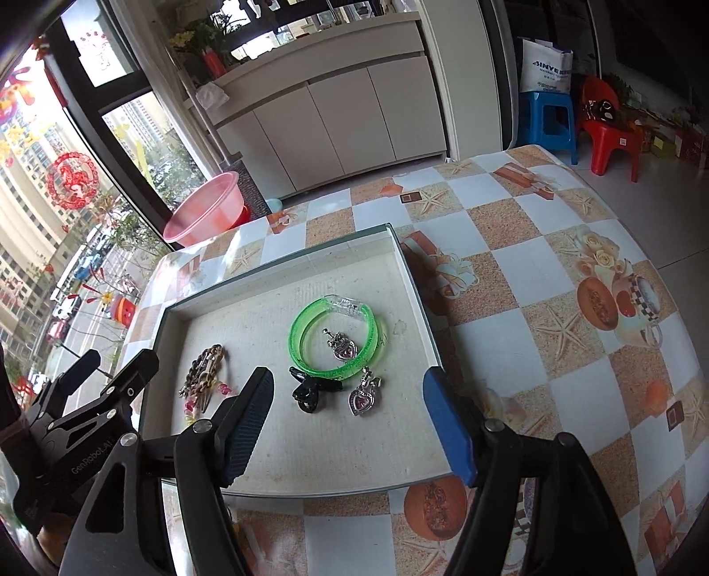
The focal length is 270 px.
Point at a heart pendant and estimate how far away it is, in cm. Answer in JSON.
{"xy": [363, 397], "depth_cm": 18.5}
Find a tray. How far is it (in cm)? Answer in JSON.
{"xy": [326, 453], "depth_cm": 17.4}
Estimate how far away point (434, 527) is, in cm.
12.3
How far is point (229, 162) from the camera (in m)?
1.126
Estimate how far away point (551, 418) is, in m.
0.135
